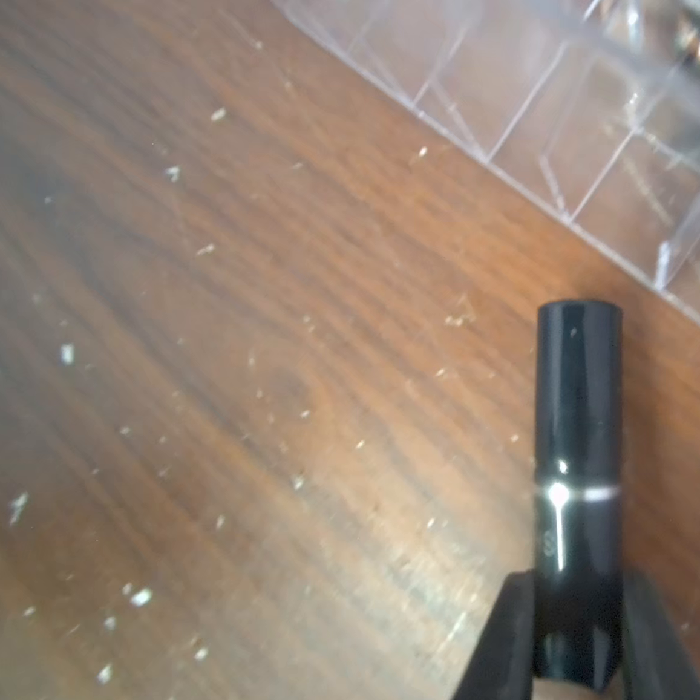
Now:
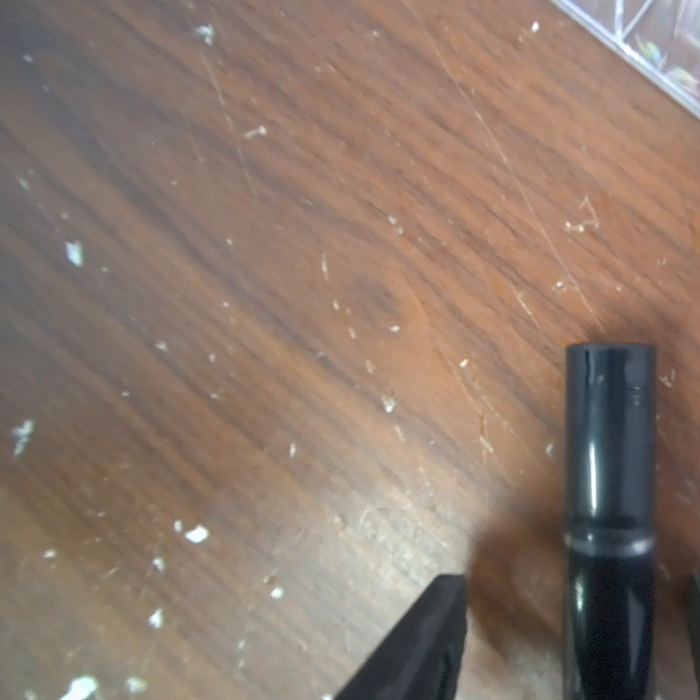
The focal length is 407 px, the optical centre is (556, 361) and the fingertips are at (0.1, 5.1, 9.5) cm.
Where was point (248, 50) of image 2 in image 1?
[203, 184]
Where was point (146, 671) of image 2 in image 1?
out of view
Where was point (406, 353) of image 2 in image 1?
[313, 435]
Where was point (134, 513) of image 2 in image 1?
[94, 576]
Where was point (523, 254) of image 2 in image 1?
[410, 346]
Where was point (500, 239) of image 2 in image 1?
[392, 333]
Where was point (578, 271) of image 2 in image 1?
[457, 360]
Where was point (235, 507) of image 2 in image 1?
[172, 572]
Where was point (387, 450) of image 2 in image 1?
[295, 523]
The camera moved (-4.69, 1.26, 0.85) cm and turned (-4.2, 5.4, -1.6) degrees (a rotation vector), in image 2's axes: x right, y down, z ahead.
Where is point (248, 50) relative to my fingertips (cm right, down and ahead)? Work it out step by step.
Match in image 1: (203, 184)
Lens distortion: small
Without the rotation = (203, 184) rotated by (4.2, -5.4, 1.6) degrees = (120, 116)
Shift in x = 120 − 248 = -128 px
Pixels from centre = 120 − 556 = -436 px
Depth = (focal length × move right − pixels from centre × move ahead) / shift = (407 × (-4.69) − (-436) × 0.85) / (-128) = (-1908.83 − (-370.6)) / (-128) = -1538.23 / (-128) = 12.0 cm
Right of the camera ≈ -9.2 cm
Down from the camera ≈ -8.6 cm
Offset = (right, down, depth) − fingertips = (-9.2, -8.6, 12.0) − (0.1, 5.1, 9.5) = (-9.3, -13.7, 2.5) cm
Between the fingers? no
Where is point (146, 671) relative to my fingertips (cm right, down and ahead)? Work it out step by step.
Match in image 1: out of view, so can't triangulate
Depth by eye ≈ 11.3 cm
Right of the camera ≈ -11.5 cm
Down from the camera ≈ 8.1 cm
Offset = (right, down, depth) − fingertips = (-11.5, 8.1, 11.3) − (0.1, 5.1, 9.5) = (-11.6, 3.0, 1.8) cm
Between the fingers? no
